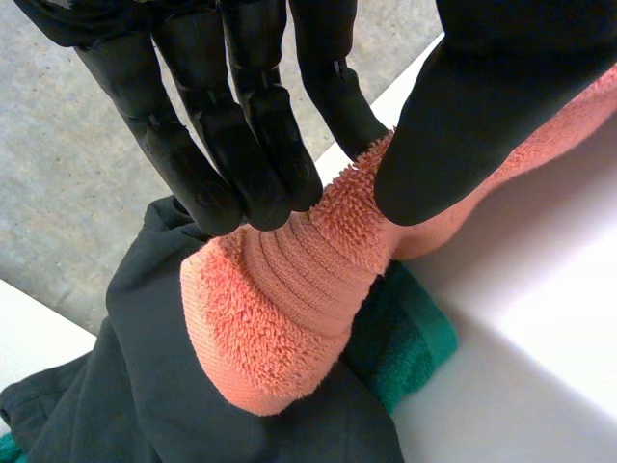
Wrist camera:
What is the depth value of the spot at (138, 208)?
Approximately 55.5 centimetres
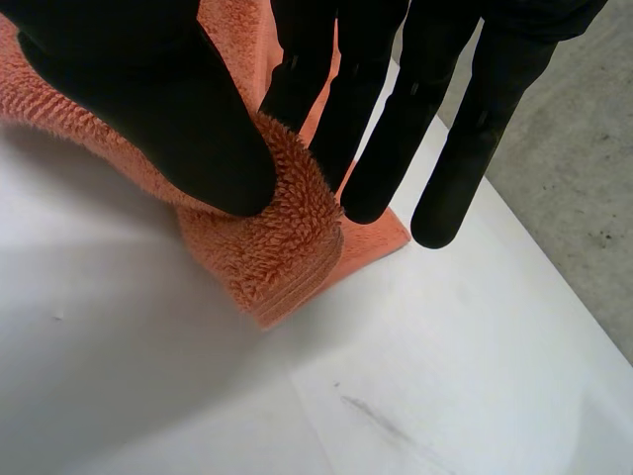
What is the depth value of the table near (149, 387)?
Approximately 12.8 centimetres
